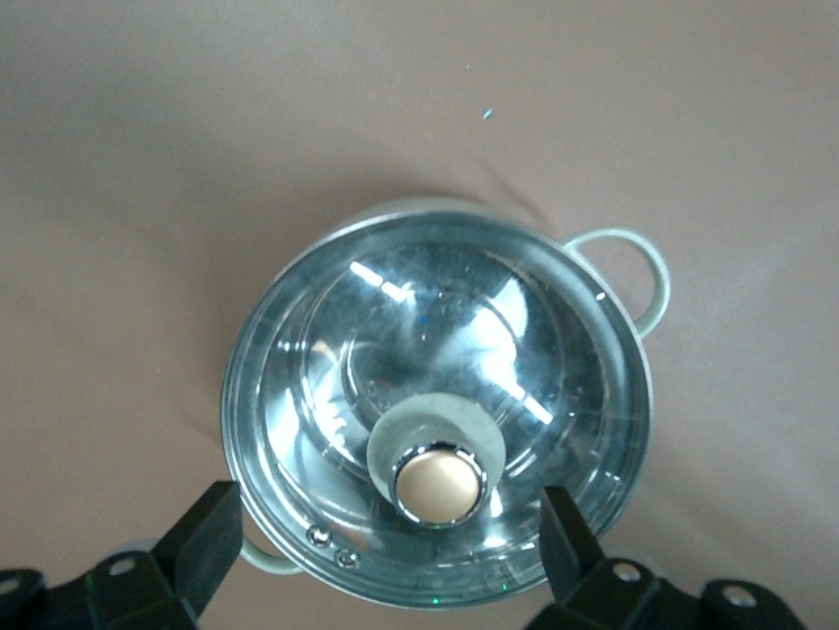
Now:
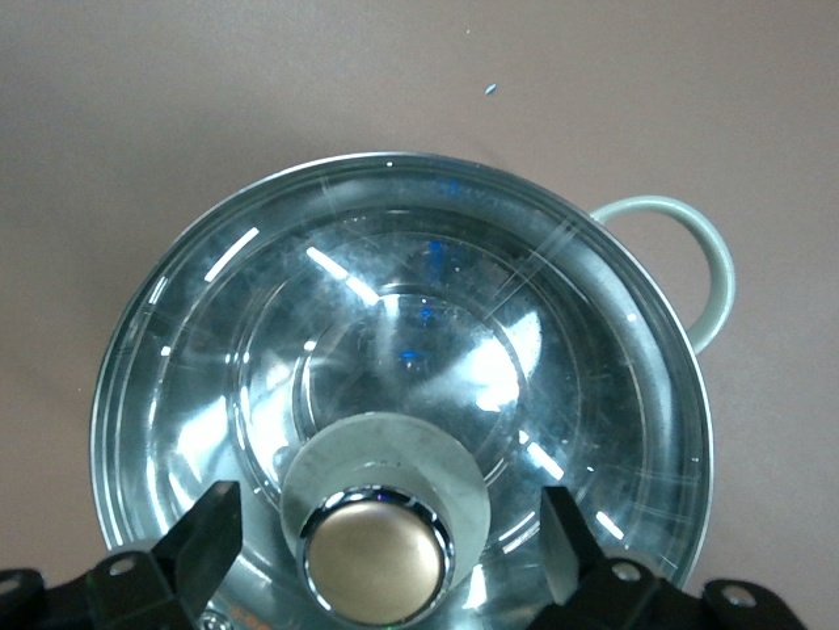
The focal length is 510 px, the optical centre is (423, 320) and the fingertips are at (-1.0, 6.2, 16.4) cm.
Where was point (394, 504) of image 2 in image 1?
[446, 451]
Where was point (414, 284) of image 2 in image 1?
[430, 286]
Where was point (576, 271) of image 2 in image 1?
[558, 282]
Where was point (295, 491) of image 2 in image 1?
[378, 447]
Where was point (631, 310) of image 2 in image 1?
[597, 311]
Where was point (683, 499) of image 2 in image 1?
[634, 430]
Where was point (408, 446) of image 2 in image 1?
[451, 414]
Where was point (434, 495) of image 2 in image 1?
[470, 444]
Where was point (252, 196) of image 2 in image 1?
[322, 247]
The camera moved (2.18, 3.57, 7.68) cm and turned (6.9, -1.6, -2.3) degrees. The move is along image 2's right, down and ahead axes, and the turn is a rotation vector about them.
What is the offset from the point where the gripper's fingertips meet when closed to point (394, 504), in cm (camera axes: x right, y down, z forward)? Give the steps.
In image 1: (446, 451)
Lens distortion: small
Corrected for the turn = (446, 451) rotated by (-6.9, 1.6, 2.3) degrees = (455, 520)
Disparity in x = 455 - 394 = 61 px
Pixels from centre = 455 - 423 = 32 px
Depth = (focal length * move right - pixels from centre * move ahead) / disparity = (510 * 2.18 - 32 * 7.68) / 61 = (1111.8 - 245.76) / 61 = 866.04 / 61 = 14.2 cm
Right of the camera = (x - centre x) * depth / focal length = (394 - 423) * 14.2 / 510 = -0.8 cm
Down from the camera = (y - centre y) * depth / focal length = (504 - 320) * 14.2 / 510 = 5.1 cm
Offset = (right, down, depth) - fingertips = (-0.8, 5.1, 14.2) - (-1.0, 6.2, 16.4) = (0.2, -1.1, -2.2) cm
Between the fingers? maybe
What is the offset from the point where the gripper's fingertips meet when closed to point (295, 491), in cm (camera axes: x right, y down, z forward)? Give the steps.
In image 1: (378, 447)
Lens distortion: small
Corrected for the turn = (378, 447) rotated by (-6.9, 1.6, 2.3) degrees = (384, 512)
Disparity in x = 384 - 295 = 89 px
Pixels from centre = 384 - 423 = -39 px
Depth = (focal length * move right - pixels from centre * move ahead) / disparity = (510 * 2.18 - (-39) * 7.68) / 89 = (1111.8 - (-299.52)) / 89 = 1411.32 / 89 = 15.9 cm
Right of the camera = (x - centre x) * depth / focal length = (295 - 423) * 15.9 / 510 = -4.0 cm
Down from the camera = (y - centre y) * depth / focal length = (491 - 320) * 15.9 / 510 = 5.3 cm
Offset = (right, down, depth) - fingertips = (-4.0, 5.3, 15.9) - (-1.0, 6.2, 16.4) = (-3.0, -0.9, -0.5) cm
Between the fingers? maybe
